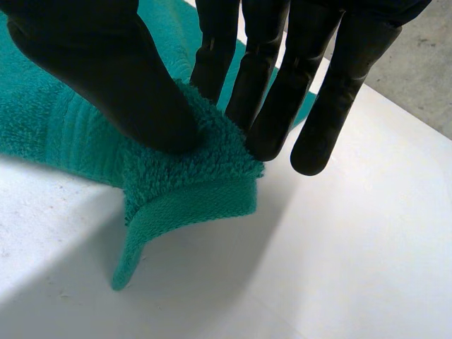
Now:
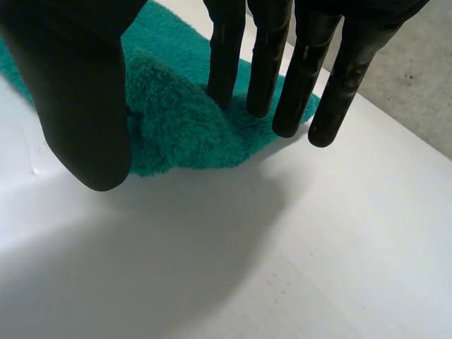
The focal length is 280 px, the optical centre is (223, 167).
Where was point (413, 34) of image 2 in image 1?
out of view
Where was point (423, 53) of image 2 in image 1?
out of view
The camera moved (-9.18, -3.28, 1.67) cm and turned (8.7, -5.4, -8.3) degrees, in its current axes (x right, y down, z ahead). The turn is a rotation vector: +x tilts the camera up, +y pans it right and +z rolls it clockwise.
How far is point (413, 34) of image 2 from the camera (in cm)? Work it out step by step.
In image 1: out of view, so can't triangulate
Estimated depth ≈ 51.2 cm
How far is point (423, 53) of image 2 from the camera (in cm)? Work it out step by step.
In image 1: out of view, so can't triangulate
Estimated depth ≈ 51.1 cm
